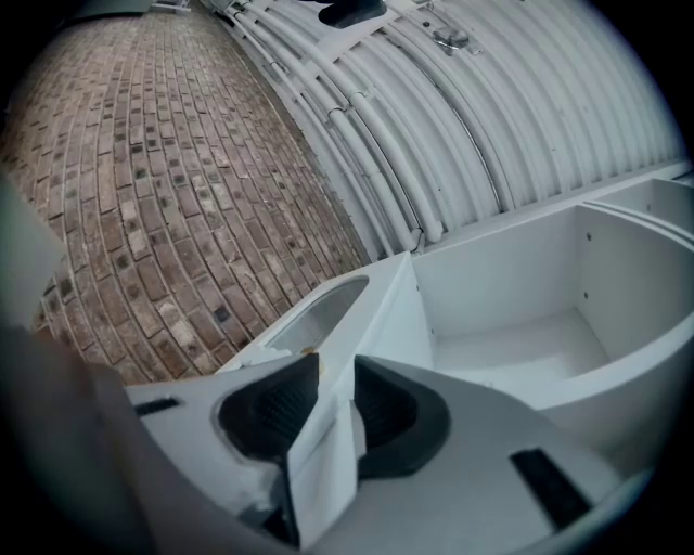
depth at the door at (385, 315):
19.1 cm
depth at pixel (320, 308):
42.8 cm
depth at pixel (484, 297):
30.6 cm
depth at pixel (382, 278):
29.0 cm
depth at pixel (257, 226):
54.2 cm
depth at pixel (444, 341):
38.1 cm
